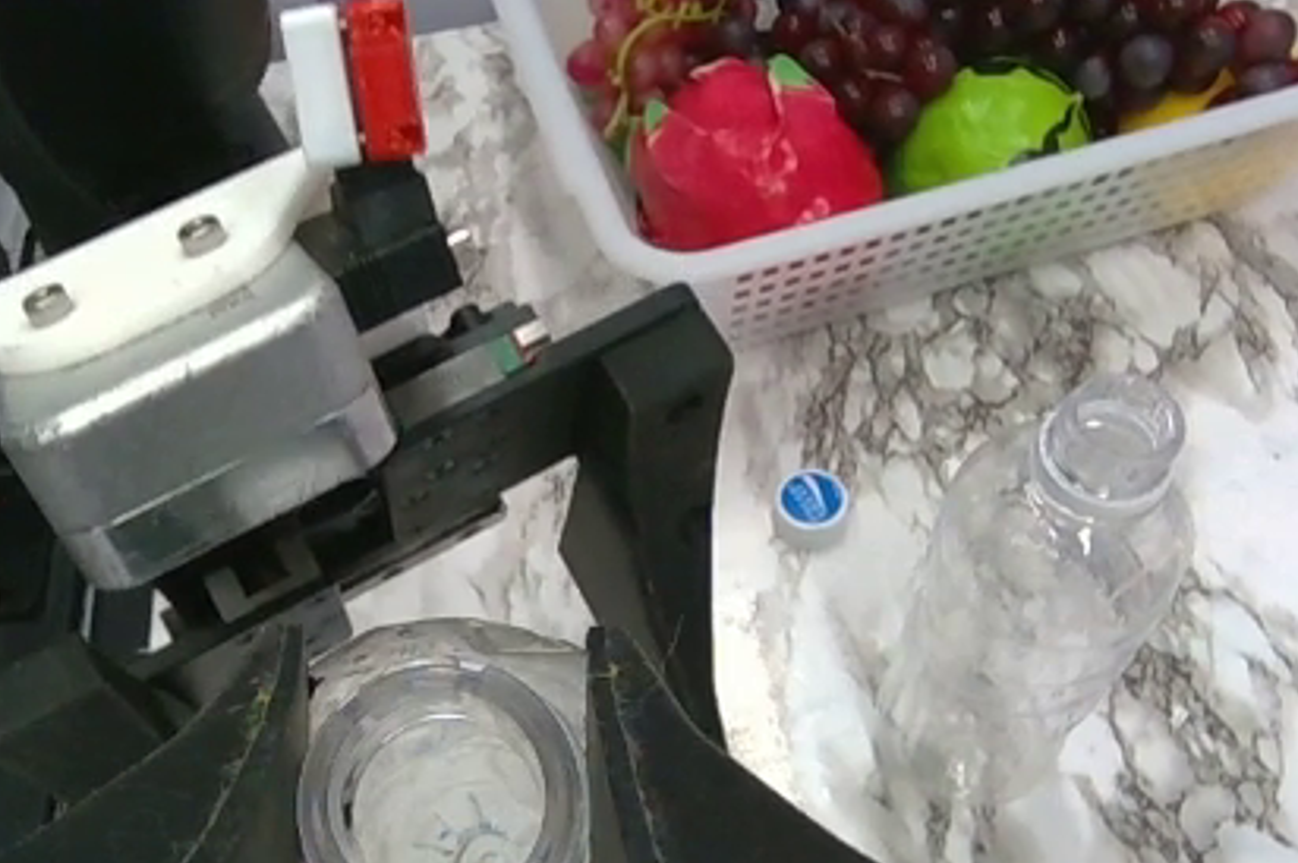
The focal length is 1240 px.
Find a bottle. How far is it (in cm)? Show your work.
Position in the image: (1060, 537)
Edges: (923, 563), (1136, 648)
Span in the image = √((1136 − 923)² + (648 − 563)²) = 229 px
True span ≈ 5.9 cm
Distance from the camera = focal length × true span / span in the image = 1240 × 5.9 / 229 = 31.9 cm
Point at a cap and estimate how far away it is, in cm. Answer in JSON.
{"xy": [808, 505], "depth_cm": 50.0}
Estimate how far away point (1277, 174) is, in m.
0.528
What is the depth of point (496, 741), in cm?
15.9
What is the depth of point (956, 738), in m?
0.406
